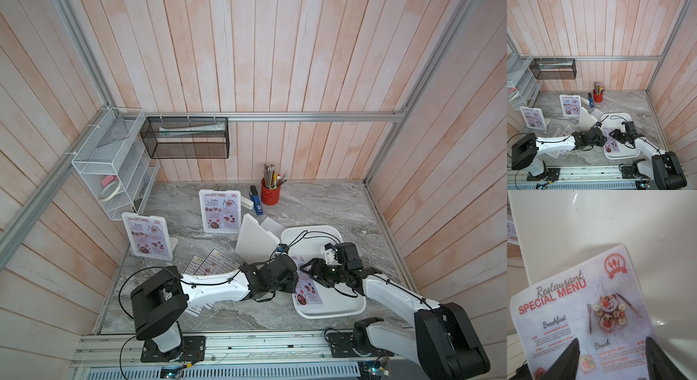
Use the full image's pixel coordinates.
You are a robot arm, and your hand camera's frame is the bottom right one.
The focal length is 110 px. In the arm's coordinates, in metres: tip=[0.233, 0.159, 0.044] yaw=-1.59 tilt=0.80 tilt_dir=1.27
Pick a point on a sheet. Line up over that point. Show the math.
Sheet: at (582, 315)
Spot straight below the gripper: (616, 342)
Error right in the image ≈ -0.032 m
Error up in the image ≈ 0.018 m
Image right, in the arm's axes = (cos(yaw), sin(yaw)) = (cos(-1.59), sin(-1.59)) = (-0.019, -1.000)
Image up, in the arm's axes = (-sin(yaw), cos(yaw)) = (1.000, -0.019)
Move = error right × image right + error up × image up = -0.032 × (-0.019, -1.000) + 0.018 × (1.000, -0.019) = (0.019, 0.032) m
Target = tip + move = (0.233, 0.159) + (0.019, 0.032) = (0.252, 0.191) m
Distance to move = √(0.019² + 0.032²) = 0.037 m
Already lined up (within 0.02 m)? 0.037 ≥ 0.02, so no
